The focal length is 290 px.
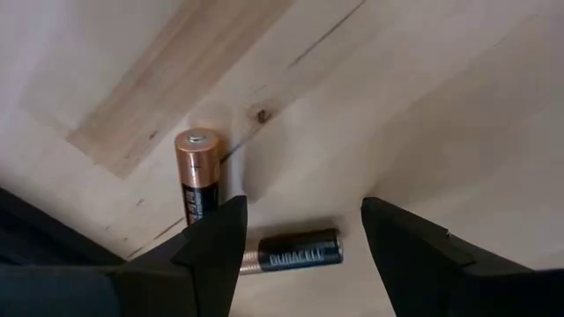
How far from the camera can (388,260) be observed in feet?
0.29

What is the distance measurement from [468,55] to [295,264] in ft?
0.30

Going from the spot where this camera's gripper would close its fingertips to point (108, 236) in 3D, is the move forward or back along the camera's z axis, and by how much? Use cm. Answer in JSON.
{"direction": "forward", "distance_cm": 2.7}

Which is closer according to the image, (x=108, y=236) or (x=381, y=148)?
(x=381, y=148)

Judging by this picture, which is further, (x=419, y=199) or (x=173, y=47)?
(x=419, y=199)

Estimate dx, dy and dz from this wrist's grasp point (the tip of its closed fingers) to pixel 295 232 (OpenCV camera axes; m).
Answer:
(-0.005, 0.011, 0.009)

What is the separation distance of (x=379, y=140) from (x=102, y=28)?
0.288 feet

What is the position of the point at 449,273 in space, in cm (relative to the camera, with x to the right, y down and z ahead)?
(3.5, 2.4, 6.0)

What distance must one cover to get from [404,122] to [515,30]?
3.3 centimetres

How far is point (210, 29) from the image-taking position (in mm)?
77

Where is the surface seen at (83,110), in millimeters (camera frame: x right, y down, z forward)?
(-68, -17, 96)

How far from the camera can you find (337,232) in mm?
113

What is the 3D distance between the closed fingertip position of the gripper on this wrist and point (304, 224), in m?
0.009

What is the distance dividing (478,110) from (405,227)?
0.130ft

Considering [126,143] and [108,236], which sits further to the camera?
[108,236]

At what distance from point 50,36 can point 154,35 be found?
0.03 m

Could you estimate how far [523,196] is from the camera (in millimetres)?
96

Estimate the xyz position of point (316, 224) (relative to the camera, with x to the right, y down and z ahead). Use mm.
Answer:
(13, 25, 114)

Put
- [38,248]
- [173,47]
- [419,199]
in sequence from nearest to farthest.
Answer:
1. [173,47]
2. [419,199]
3. [38,248]

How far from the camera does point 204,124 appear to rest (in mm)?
94

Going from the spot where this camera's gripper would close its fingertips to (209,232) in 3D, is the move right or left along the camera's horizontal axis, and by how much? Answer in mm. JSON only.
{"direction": "left", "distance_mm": 29}

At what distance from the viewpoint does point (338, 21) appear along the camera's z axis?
72 mm

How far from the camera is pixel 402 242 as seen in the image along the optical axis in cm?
7.9

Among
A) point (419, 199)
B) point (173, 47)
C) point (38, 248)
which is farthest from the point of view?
point (38, 248)

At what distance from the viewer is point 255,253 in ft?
0.38

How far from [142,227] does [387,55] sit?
4.78 inches

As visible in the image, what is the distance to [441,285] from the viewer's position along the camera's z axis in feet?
0.21
